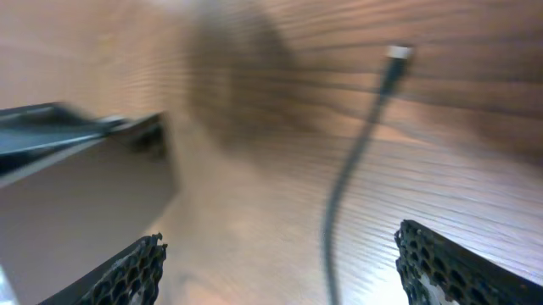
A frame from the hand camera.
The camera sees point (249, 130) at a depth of 26.0 cm.
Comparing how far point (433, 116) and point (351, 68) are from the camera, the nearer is point (433, 116).
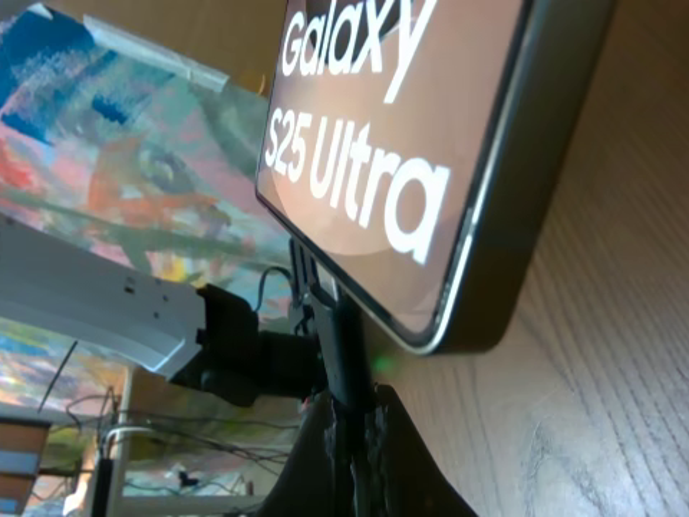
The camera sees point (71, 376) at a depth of 156.2 cm.
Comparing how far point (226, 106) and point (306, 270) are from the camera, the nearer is point (306, 270).
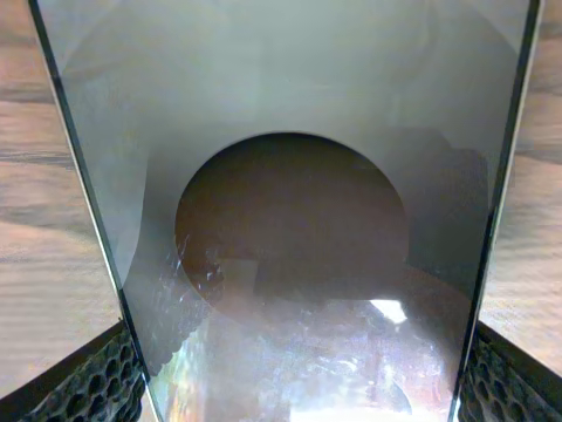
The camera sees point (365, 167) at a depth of 7.0 cm.
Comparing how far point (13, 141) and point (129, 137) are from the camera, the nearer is point (129, 137).
